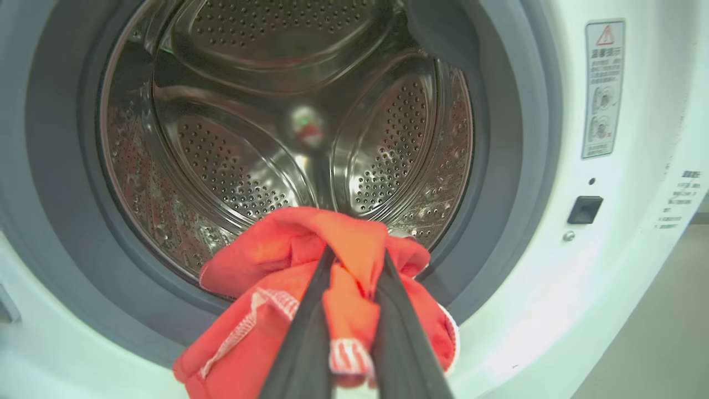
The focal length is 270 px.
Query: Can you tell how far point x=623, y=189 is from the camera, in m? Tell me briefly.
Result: The camera is separated from point x=623, y=189 by 0.171 m.
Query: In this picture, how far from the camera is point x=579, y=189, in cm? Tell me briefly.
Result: Along the camera's viewing axis, point x=579, y=189 is 17.2 cm out.
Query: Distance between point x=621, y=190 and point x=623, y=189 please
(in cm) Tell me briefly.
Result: A straight line from point x=621, y=190 to point x=623, y=189 would be 0.2 cm long.
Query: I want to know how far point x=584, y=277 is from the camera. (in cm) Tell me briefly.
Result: Along the camera's viewing axis, point x=584, y=277 is 20.2 cm out.
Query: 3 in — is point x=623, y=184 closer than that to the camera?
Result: no
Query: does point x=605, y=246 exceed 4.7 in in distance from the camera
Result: yes
